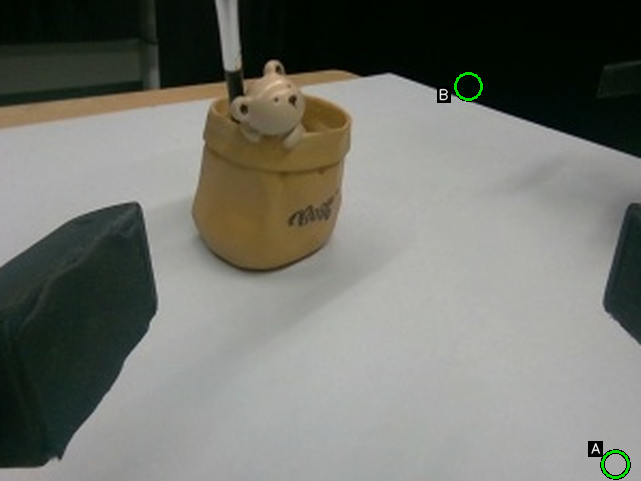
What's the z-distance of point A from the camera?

By my estimate, point A is 7.1 inches from the camera.

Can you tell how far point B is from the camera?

From where the picture was taken, point B is about 40.8 inches away.

